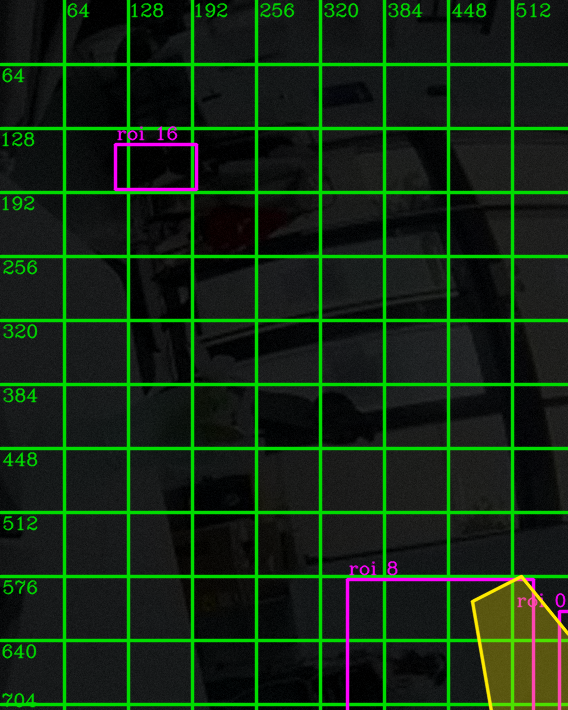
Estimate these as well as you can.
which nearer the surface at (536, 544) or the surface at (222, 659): the surface at (222, 659)
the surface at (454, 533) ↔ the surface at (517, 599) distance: 0.64 m
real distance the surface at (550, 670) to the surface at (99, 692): 3.27 m
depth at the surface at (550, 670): 2.07 m
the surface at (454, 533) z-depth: 2.76 m
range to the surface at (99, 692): 0.21 m
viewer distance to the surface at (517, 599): 2.33 m
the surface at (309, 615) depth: 2.39 m
